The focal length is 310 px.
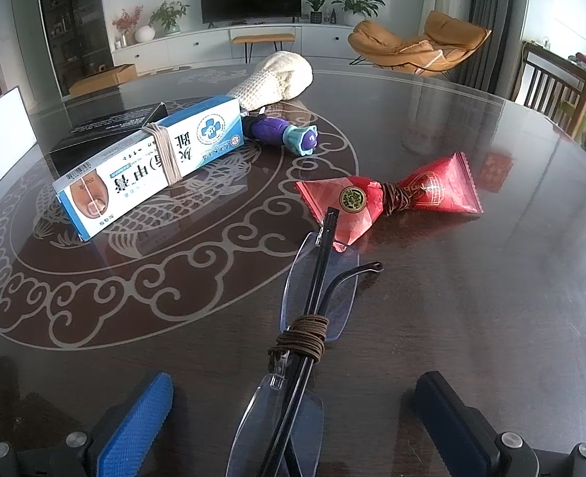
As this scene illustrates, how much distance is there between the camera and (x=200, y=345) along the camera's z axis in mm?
124

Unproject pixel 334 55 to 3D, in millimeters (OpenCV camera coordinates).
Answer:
(383, -1764, 2561)

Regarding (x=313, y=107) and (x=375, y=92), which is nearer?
(x=313, y=107)

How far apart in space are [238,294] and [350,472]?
9.3cm

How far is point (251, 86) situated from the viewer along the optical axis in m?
0.29

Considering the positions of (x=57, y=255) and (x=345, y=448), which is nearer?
(x=345, y=448)

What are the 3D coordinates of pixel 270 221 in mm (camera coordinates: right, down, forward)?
(-13, -10, 181)

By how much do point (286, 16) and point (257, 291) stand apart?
3.10 m

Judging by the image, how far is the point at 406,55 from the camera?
156.0 centimetres

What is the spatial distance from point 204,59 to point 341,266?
3085 mm

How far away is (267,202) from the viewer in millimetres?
194

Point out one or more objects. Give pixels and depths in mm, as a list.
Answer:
- blue-and-white box (149,170): 193 mm
- purple toy (280,134): 231 mm
- red wrapped packet (392,195): 169 mm

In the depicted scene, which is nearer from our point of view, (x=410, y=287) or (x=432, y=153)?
(x=410, y=287)

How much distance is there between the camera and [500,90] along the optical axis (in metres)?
1.89

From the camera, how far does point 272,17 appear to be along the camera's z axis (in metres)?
2.39

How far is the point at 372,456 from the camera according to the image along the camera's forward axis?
0.293 ft

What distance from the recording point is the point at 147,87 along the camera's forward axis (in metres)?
0.44

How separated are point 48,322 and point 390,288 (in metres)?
0.19
